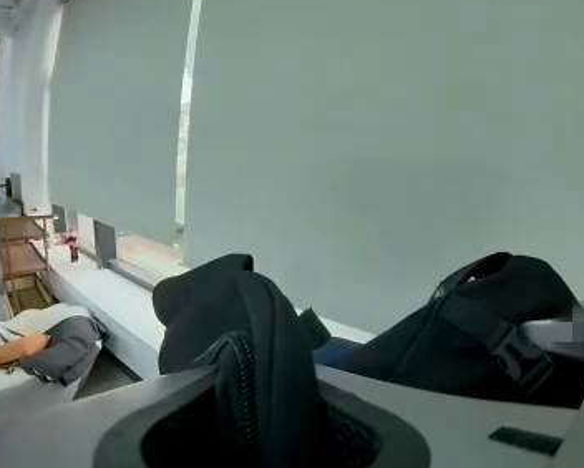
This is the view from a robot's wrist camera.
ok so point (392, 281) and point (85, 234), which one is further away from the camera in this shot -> point (85, 234)
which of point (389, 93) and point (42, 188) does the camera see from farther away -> point (42, 188)
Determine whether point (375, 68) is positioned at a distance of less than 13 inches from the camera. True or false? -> false
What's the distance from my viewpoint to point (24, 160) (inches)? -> 51.7 inches
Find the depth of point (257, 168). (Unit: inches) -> 30.5 inches
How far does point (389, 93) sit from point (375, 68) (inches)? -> 3.1 inches
